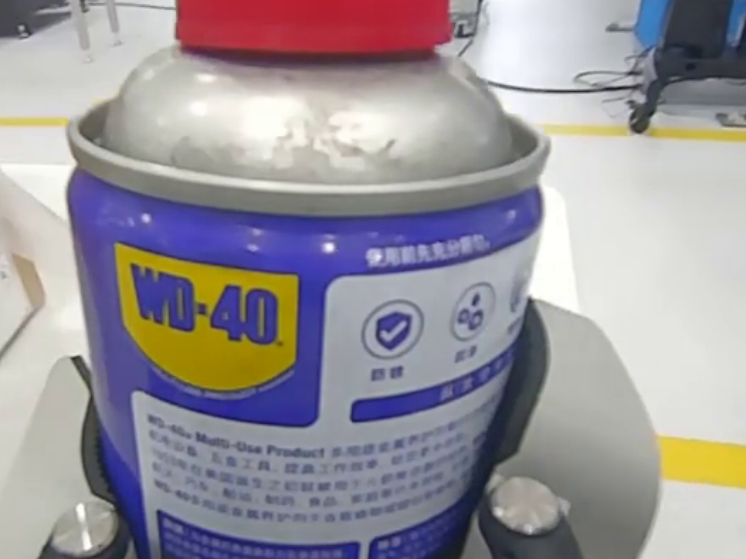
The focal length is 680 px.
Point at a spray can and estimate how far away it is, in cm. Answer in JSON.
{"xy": [305, 212], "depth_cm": 6.8}
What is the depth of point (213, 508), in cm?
8.5
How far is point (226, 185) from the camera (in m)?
0.067
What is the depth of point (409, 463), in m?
0.084
